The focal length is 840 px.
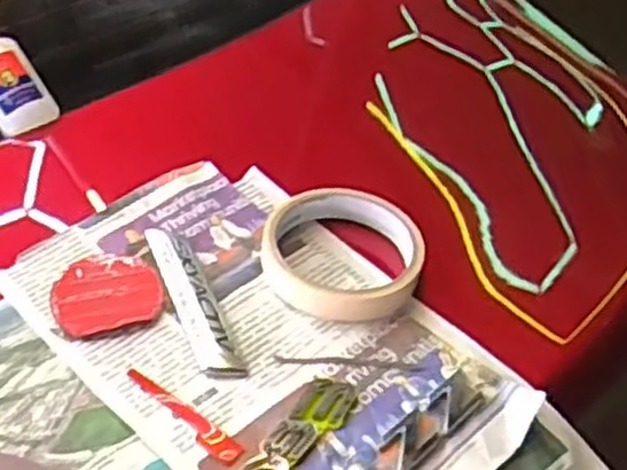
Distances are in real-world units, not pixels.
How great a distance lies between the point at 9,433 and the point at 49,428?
18mm

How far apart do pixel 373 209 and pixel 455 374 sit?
119 mm

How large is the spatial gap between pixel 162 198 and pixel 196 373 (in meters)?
0.132

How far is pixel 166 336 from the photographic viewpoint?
0.432 meters

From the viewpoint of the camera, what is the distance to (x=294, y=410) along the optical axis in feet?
1.307

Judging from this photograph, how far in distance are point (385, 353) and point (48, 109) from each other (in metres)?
0.279

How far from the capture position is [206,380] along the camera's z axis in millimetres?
414

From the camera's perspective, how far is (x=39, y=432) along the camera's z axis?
38.7cm

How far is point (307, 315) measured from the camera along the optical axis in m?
0.451

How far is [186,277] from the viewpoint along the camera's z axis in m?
0.460

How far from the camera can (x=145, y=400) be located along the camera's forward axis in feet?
1.319

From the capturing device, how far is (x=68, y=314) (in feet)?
1.429

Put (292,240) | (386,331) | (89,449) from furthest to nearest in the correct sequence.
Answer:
(292,240) → (386,331) → (89,449)

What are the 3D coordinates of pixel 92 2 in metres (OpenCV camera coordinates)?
(-0.163, -0.171, 0.617)

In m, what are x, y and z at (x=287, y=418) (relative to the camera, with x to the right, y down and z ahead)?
(-0.012, 0.086, 0.394)

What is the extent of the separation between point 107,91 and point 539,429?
1.189 ft

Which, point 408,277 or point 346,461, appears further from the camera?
point 408,277

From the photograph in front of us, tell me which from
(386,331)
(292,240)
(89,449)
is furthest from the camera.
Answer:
(292,240)

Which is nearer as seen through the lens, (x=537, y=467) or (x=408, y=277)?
(x=537, y=467)

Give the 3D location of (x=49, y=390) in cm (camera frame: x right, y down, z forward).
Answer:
(-12.7, 7.5, 40.3)

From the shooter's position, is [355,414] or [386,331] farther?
[386,331]

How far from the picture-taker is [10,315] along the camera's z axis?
1.417 ft

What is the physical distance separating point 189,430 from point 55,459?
0.061 meters
